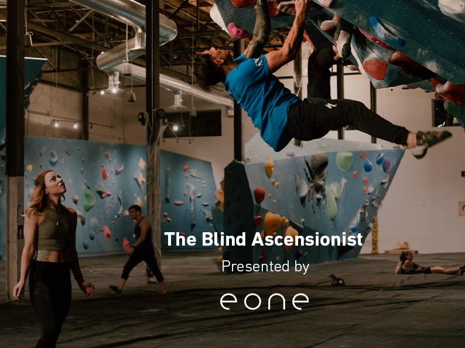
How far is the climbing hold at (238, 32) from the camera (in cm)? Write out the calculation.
Edges: (227, 25), (246, 37)
Actual size ≈ 17.5 cm
Size in the image = √((246 - 227)² + (37 - 25)²) = 22 px
Focal length ≈ 750 px
Distance from the camera = focal length · actual size / size in the image = 750 · 17.5 / 22 = 596.6 cm
